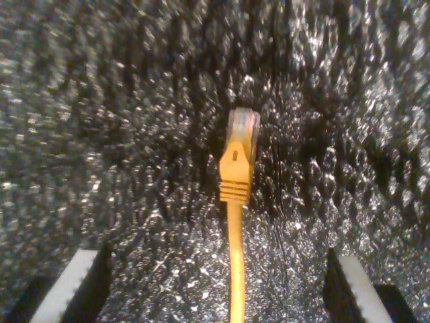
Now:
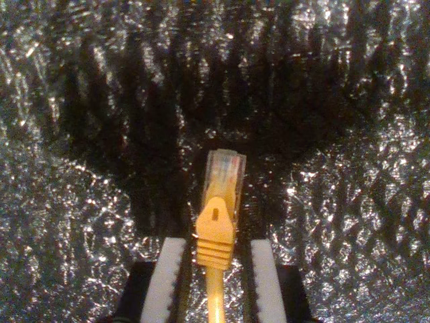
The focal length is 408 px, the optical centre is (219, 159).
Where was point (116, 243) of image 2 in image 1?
[156, 189]
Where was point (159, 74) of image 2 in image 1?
[193, 46]
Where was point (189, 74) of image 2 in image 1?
[215, 47]
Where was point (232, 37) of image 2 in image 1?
[247, 17]
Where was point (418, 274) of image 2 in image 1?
[411, 223]
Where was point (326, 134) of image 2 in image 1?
[323, 95]
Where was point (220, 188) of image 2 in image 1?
[240, 135]
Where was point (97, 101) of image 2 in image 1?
[146, 69]
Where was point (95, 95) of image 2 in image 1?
[145, 64]
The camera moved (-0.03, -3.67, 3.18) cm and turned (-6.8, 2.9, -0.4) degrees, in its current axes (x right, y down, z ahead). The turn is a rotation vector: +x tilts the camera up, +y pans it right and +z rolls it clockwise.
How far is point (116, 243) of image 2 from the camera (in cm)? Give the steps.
Match in image 1: (156, 189)
Lens distortion: small
Without the rotation = (156, 189) rotated by (6.8, -2.9, 0.4) degrees = (135, 140)
Disparity in y = 140 − 243 = -103 px
Pixels from centre = 140 − 159 = -19 px
Depth = (focal length × move down − pixels from centre × move ahead) / disparity = (408 × (-3.67) − (-19) × 3.18) / (-103) = (-1497.36 − (-60.42)) / (-103) = -1436.94 / (-103) = 14.0 cm
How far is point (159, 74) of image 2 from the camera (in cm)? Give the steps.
Match in image 1: (193, 46)
Lens distortion: small
Without the rotation = (193, 46) rotated by (6.8, -2.9, 0.4) degrees = (172, -9)
Disparity in y = -9 − 74 = -83 px
Pixels from centre = -9 − 159 = -168 px
Depth = (focal length × move down − pixels from centre × move ahead) / disparity = (408 × (-3.67) − (-168) × 3.18) / (-83) = (-1497.36 − (-534.24)) / (-83) = -963.12 / (-83) = 11.6 cm
